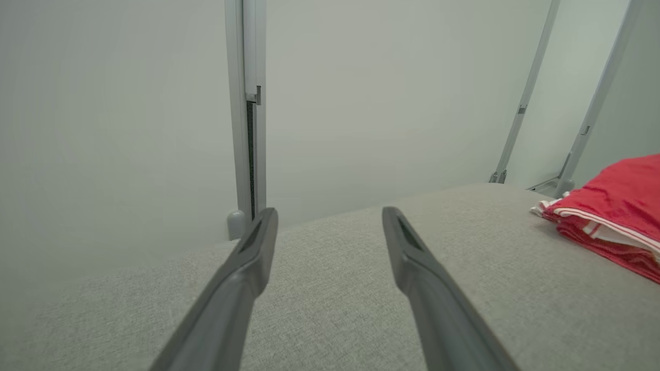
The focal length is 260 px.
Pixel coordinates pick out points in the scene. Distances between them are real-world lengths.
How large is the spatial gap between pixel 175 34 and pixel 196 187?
0.27 m

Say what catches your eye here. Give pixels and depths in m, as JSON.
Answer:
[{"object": "garment", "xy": [628, 201], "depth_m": 0.334}]

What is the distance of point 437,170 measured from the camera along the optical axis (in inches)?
35.52

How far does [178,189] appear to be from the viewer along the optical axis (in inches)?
20.25

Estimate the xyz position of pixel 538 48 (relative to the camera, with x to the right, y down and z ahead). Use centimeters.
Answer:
(77.2, -50.9, 94.0)

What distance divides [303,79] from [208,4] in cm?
20.1

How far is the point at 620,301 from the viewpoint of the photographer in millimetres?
232

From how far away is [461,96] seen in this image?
82.2 centimetres

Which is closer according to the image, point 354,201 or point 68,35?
point 68,35

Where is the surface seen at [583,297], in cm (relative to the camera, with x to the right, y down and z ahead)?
(24.4, 10.8, 23.2)

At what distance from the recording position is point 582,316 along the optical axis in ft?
0.69

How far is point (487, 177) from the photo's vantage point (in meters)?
1.11

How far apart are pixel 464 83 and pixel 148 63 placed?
816mm

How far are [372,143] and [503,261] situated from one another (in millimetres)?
476

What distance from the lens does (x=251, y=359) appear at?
162 millimetres

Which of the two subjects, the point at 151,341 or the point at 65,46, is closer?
the point at 151,341

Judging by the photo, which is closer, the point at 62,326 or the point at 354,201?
the point at 62,326

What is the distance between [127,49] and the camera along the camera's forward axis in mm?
405
